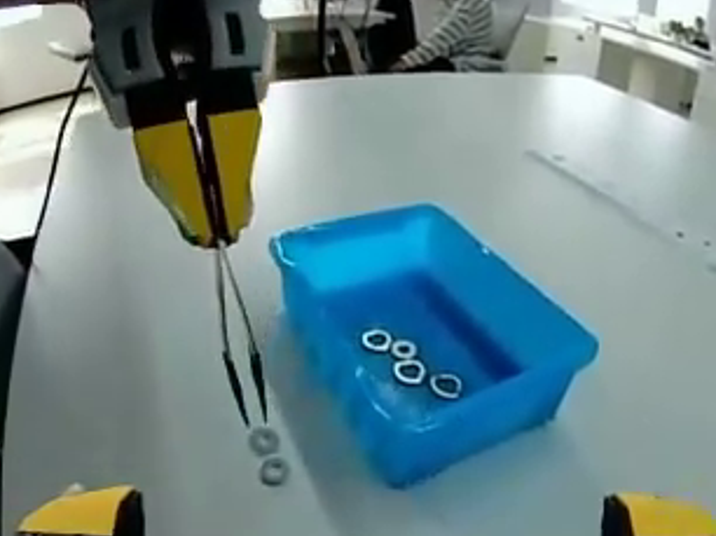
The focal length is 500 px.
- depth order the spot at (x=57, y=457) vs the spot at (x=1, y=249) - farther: the spot at (x=1, y=249)
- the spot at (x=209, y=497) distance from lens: 20.7 cm
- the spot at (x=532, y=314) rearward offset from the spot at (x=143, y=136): 10.3 cm
